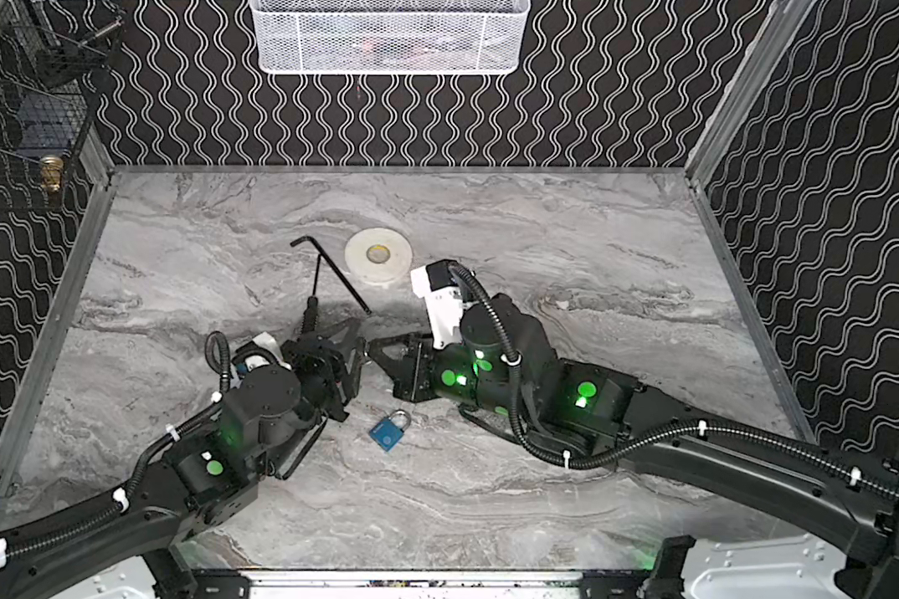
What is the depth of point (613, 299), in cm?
104.1
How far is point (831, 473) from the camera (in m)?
0.442
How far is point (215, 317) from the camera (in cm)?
102.1
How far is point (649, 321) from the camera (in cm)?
101.9
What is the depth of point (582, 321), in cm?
101.6
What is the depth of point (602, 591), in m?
0.763
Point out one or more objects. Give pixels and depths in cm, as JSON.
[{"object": "large blue padlock", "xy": [386, 433], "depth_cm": 89.0}, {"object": "white wire basket", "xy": [400, 11], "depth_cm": 60.4}, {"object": "black wire basket", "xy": [12, 117], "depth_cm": 94.7}, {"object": "brass padlock in basket", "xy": [51, 165], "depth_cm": 82.5}]
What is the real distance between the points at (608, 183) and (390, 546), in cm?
77.5
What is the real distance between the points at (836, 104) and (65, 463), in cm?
120.3
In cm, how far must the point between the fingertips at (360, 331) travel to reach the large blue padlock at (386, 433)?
20.6
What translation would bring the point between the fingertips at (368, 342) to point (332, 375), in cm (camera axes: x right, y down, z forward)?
-3.9, 2.8, -4.1
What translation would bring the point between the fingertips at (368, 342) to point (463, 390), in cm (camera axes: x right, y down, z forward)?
9.2, 2.8, -10.8
